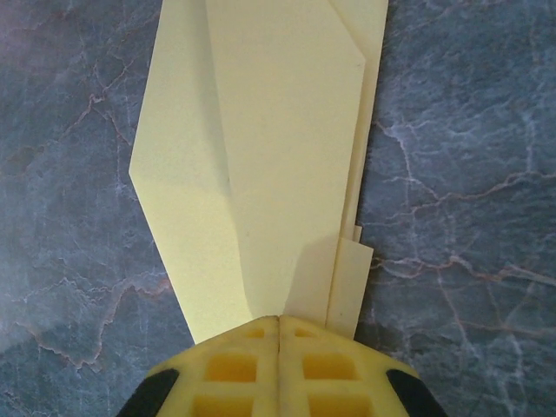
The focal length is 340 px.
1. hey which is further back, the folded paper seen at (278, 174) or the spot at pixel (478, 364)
The folded paper seen at (278, 174).
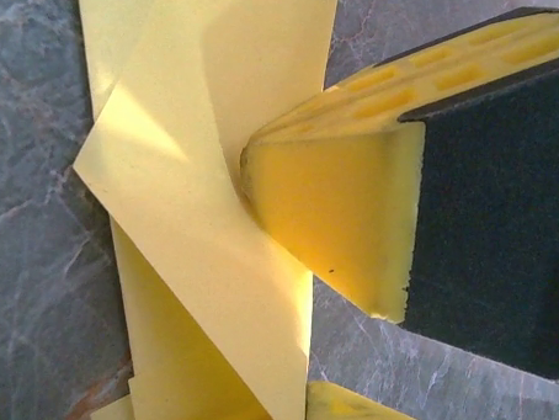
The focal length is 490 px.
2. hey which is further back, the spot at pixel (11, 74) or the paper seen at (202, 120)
The paper seen at (202, 120).
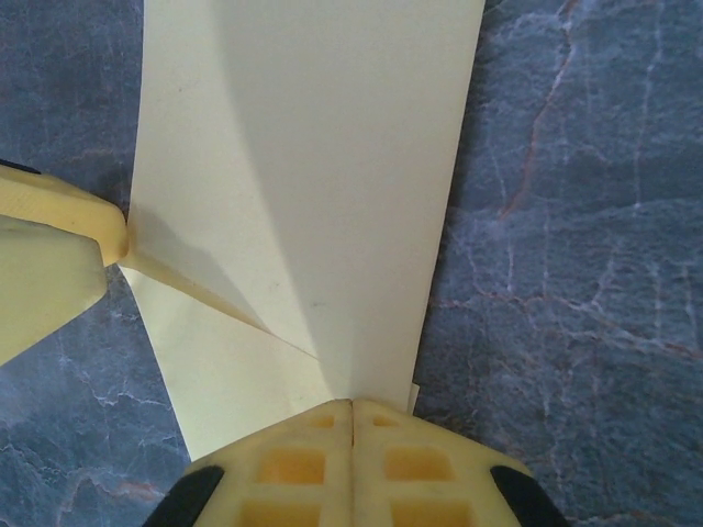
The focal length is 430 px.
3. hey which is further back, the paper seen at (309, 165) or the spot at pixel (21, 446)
The spot at pixel (21, 446).
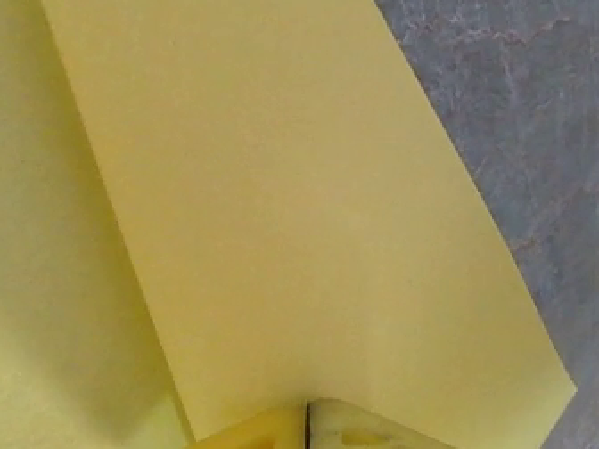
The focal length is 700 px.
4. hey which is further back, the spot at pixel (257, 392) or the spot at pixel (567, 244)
The spot at pixel (567, 244).
